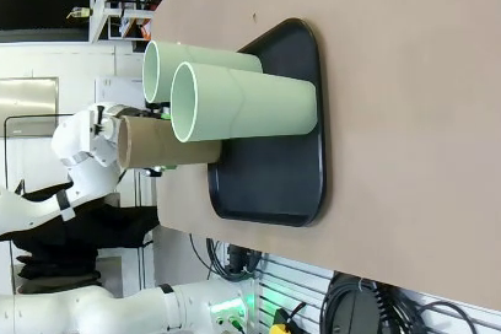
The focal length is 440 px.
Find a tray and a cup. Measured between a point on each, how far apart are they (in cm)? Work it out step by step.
Tray: at (267, 178), depth ≈ 62.6 cm
Cup: at (217, 103), depth ≈ 43.9 cm
Offset across the image ≈ 9.3 cm
Depth offset = 62.6 − 43.9 = 18.7 cm
Straight-line distance = √(offset across the image² + depth offset²) = √(9.3² + 18.7²) = 20.9 cm
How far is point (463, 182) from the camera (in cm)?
31.9
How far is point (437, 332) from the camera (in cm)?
51.9
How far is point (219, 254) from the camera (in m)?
1.122
